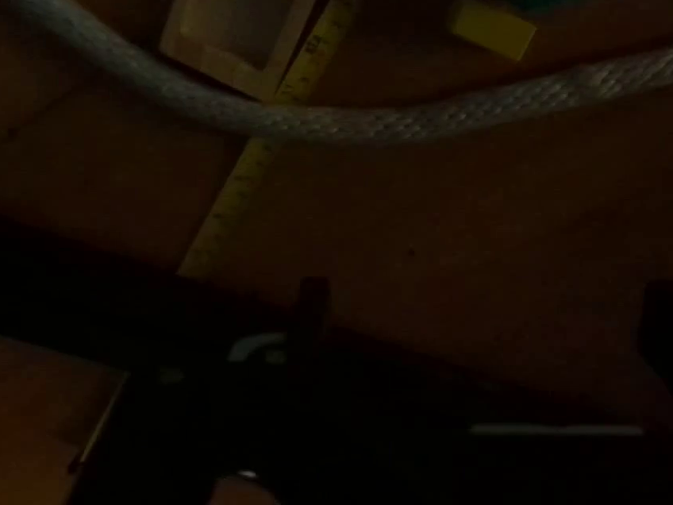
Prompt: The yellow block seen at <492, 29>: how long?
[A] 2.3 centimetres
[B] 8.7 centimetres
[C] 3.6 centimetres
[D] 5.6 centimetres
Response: [C]

